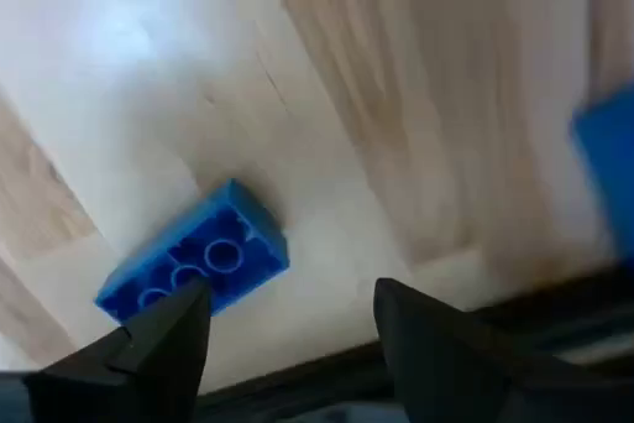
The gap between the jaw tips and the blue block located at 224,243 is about 0.035 meters.
